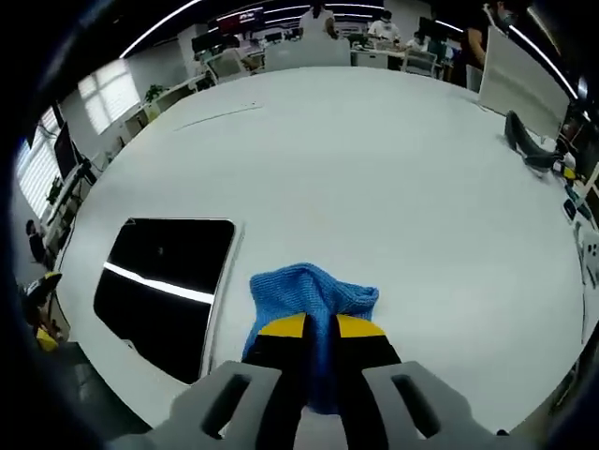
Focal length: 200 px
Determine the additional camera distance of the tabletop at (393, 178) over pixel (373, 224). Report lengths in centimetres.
3.3
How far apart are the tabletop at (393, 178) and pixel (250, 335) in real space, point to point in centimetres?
20.5
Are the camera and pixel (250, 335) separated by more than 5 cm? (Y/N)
Y
